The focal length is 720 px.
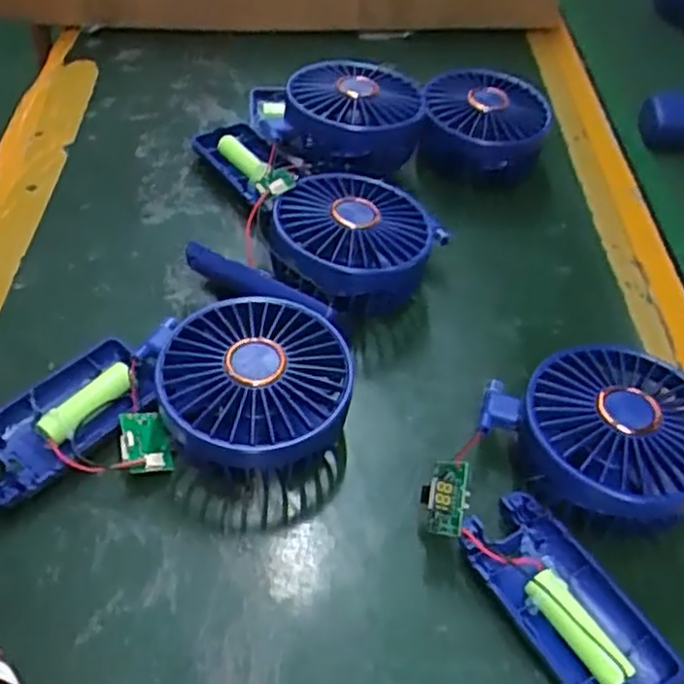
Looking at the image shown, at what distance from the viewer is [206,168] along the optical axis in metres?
0.475

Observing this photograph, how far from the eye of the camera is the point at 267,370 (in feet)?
1.052

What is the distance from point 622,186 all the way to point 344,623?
36.9 cm

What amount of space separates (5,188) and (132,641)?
11.84 inches

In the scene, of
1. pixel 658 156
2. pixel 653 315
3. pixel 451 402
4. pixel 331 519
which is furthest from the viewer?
pixel 658 156

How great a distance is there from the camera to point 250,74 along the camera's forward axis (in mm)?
616

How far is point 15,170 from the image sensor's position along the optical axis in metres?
0.463

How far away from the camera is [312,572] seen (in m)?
0.305

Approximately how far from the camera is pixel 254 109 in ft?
1.687

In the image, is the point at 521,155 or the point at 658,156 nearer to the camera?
the point at 521,155

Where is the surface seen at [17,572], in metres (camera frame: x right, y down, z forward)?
(-0.133, 0.094, 0.296)

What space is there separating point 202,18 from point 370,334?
33.5 centimetres

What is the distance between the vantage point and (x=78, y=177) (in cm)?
46.0

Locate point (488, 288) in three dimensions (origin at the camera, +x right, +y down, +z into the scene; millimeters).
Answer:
(87, -32, 430)

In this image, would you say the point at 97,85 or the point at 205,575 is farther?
the point at 97,85

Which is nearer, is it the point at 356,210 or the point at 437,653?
the point at 437,653

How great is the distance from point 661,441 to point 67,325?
29.5cm

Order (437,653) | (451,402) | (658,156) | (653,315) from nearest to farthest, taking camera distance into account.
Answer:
1. (437,653)
2. (451,402)
3. (653,315)
4. (658,156)

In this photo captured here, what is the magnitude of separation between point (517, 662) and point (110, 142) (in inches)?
15.78

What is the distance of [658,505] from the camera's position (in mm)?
295

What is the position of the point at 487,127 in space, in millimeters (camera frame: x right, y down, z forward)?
(97, -143, 483)

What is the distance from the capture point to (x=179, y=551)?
309 mm

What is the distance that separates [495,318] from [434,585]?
0.163 m
